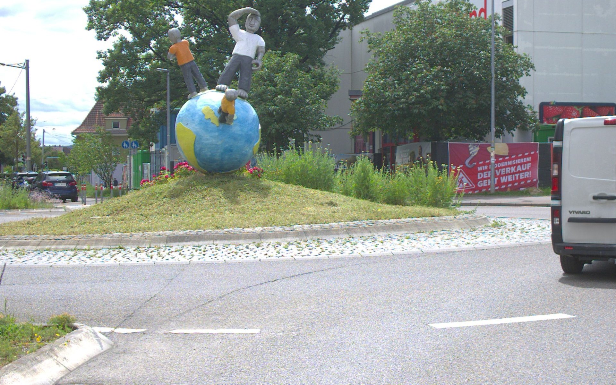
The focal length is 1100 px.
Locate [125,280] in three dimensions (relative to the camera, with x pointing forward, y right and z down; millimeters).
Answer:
(13606, -2231, 1134)

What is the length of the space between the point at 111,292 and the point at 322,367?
4841 millimetres

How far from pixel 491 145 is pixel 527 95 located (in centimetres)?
314

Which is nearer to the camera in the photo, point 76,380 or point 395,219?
point 76,380

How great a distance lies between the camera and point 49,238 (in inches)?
746

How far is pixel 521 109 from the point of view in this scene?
40861 mm

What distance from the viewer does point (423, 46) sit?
4160 centimetres

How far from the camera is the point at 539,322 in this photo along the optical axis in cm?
1000

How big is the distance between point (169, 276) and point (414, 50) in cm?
2930

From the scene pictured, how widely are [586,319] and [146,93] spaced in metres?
50.3

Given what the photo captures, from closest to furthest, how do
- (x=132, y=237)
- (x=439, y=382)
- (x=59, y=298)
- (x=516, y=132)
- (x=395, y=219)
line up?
1. (x=439, y=382)
2. (x=59, y=298)
3. (x=132, y=237)
4. (x=395, y=219)
5. (x=516, y=132)

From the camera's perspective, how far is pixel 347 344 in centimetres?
909

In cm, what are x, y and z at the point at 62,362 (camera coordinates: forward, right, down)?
(786, -174, 123)

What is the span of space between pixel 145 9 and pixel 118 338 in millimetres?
48327

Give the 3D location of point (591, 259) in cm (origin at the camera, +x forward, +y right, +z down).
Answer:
(1256, 326, 81)

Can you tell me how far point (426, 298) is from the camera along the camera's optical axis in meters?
11.7

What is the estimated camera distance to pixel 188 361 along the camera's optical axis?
8353mm

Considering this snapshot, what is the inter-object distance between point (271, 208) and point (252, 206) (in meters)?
0.38

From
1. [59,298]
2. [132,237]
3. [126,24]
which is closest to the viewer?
[59,298]

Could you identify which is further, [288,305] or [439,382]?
[288,305]

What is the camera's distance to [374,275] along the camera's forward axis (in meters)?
13.7

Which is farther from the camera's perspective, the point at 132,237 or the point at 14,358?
the point at 132,237

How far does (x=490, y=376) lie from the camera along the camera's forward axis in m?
7.66
